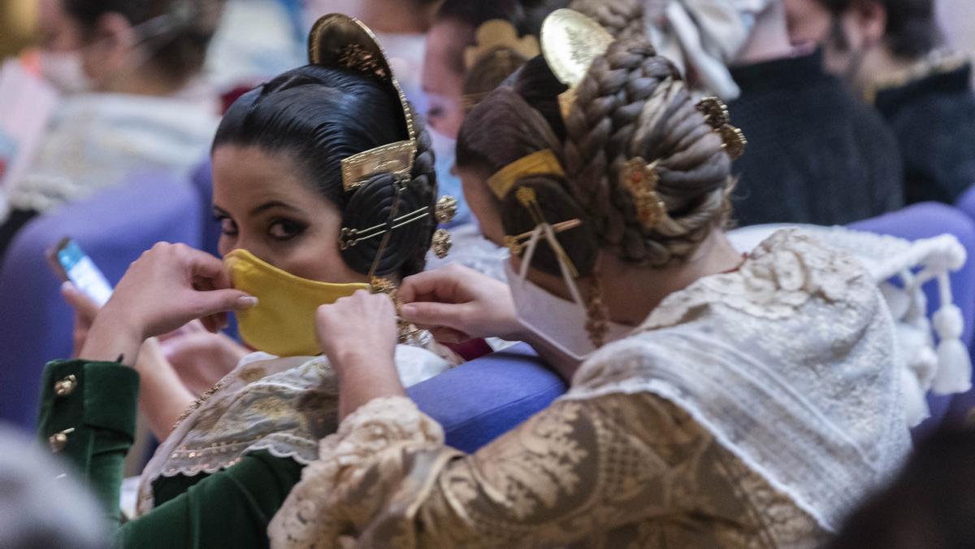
Q1. please estimate depth for the white face mask at <555, 307>
Measure in meters.
A1. ~1.82 m.

Q2. How far is the gold disc hair ornament at <571, 50> from where the picture was taken (meters)?
A2. ~1.77 m.

Q3. Guess how far the yellow face mask at <279, 306> is from the lens. Measure in meters.
A3. ~1.90 m.

